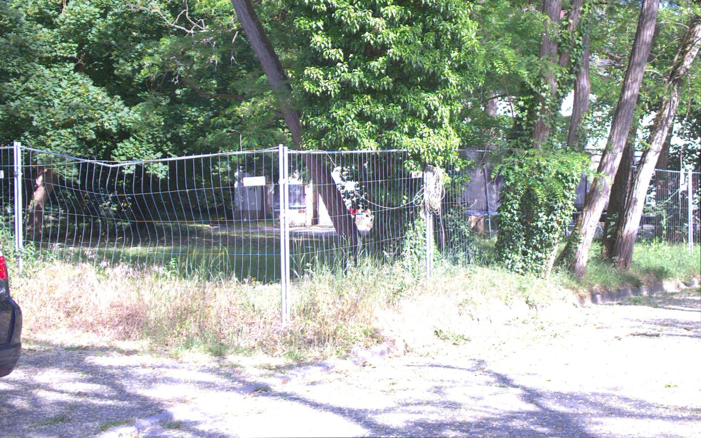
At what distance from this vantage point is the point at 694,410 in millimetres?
9212

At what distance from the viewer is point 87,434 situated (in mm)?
8170

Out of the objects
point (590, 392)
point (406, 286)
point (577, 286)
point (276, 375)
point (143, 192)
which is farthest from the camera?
point (143, 192)

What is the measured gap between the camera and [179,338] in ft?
41.5

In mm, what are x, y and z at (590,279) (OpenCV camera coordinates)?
(3552, 941, 18342)

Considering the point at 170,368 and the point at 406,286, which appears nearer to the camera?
the point at 170,368

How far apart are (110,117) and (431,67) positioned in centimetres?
1695

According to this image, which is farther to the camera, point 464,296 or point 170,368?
point 464,296

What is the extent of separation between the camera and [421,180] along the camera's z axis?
15.9 metres

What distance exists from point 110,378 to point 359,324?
307cm

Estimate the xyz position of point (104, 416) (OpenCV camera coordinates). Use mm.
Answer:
(-1732, 1429, 8910)

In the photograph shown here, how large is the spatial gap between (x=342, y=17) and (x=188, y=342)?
5.03 m

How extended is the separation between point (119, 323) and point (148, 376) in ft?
8.61

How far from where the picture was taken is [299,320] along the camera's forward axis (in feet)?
41.7

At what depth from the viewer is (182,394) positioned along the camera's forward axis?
10.0 m

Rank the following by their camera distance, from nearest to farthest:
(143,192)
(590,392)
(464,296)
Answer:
(590,392), (464,296), (143,192)

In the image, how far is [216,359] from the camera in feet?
39.2

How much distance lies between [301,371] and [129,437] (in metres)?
3.34

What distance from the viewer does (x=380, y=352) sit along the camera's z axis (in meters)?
12.3

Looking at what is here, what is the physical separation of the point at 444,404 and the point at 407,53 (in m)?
6.36

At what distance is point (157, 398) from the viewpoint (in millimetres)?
9734

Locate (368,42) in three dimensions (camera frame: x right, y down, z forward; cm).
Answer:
(26, -214, 1566)

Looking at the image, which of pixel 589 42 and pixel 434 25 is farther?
pixel 589 42
